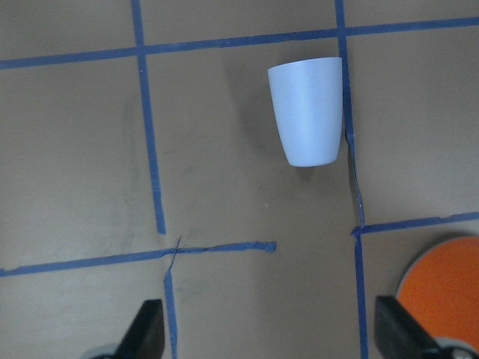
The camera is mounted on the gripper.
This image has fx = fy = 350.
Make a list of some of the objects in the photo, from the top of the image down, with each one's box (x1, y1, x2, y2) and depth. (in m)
1. white cup: [268, 57, 342, 167], 0.345 m
2. orange plate: [397, 237, 479, 349], 0.429 m

